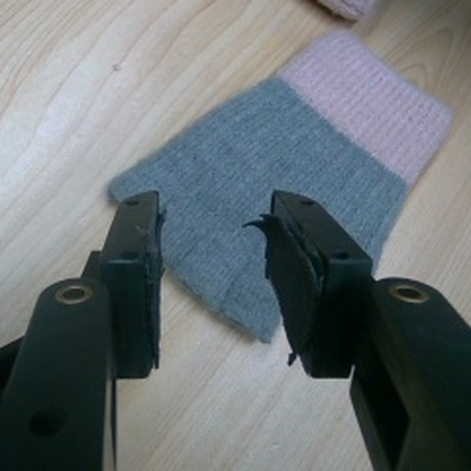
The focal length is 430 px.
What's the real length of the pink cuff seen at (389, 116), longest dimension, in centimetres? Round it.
Approximately 8 cm.
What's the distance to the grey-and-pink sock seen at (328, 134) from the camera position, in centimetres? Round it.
Somewhere near 21 cm.
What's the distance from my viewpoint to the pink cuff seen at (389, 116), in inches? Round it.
8 in or so.
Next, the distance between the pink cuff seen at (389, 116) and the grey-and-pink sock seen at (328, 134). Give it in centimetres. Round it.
Estimated: 4 cm.
